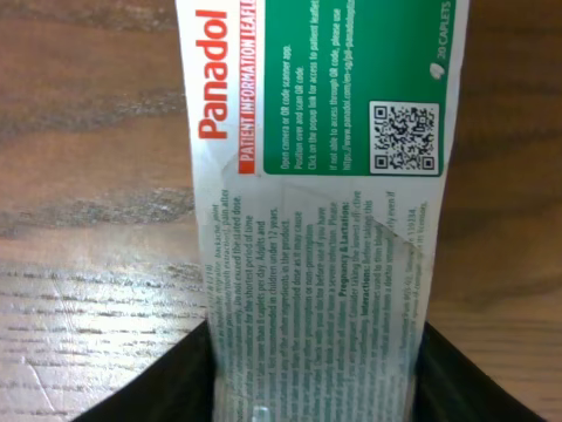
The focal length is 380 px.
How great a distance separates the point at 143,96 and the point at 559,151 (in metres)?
0.111

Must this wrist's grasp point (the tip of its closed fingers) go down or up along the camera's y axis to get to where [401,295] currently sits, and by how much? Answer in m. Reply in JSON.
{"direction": "up", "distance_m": 0.018}

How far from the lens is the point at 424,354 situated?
0.075 metres

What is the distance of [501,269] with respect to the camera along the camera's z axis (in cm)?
10.4

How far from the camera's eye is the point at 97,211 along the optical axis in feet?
0.337

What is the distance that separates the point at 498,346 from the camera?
0.356 ft

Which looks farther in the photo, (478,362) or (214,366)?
(478,362)

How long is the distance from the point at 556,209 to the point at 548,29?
1.89 inches

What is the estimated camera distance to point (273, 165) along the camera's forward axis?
0.070 metres

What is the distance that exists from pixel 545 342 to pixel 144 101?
0.437 ft

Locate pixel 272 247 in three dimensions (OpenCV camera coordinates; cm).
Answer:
(-0.1, 0.7, 7.2)

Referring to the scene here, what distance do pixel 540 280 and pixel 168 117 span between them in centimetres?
11.3

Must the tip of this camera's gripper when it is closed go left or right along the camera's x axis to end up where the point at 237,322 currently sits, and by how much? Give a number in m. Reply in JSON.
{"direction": "left", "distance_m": 0.017}

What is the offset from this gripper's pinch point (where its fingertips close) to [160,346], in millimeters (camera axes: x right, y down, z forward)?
(-41, 3, 14)

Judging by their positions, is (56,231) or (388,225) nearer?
(388,225)

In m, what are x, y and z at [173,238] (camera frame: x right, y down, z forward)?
(-0.028, 0.007, 0.104)

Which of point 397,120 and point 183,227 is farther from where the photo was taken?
point 183,227

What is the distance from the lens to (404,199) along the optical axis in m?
0.070

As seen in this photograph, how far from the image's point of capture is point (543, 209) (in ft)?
0.329

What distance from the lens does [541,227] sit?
10.1cm

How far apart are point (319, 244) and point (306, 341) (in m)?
0.020

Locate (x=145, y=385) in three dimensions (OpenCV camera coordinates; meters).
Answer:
(-0.022, 0.028, 0.064)

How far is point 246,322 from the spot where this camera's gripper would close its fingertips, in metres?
0.027

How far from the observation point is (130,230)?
0.339ft
